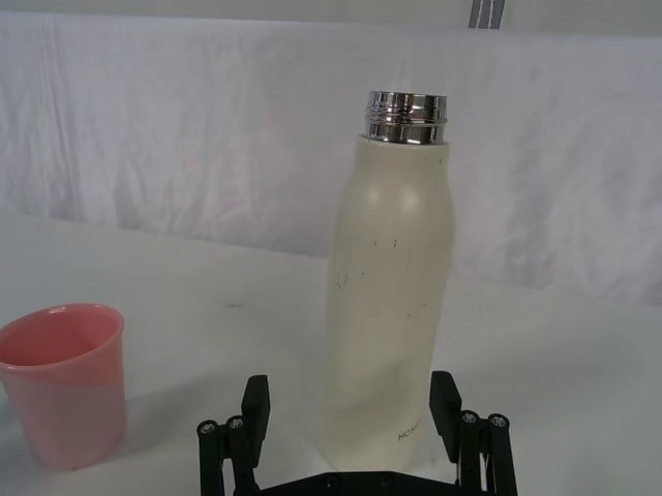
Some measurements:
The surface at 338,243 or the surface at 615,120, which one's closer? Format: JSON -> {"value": "surface at 338,243"}
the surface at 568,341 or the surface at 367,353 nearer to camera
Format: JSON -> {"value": "surface at 367,353"}
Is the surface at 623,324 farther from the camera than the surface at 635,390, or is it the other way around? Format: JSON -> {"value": "surface at 623,324"}
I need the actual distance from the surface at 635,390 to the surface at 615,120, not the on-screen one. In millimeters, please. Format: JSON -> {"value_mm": 331}
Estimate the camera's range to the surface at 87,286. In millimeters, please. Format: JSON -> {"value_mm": 467}
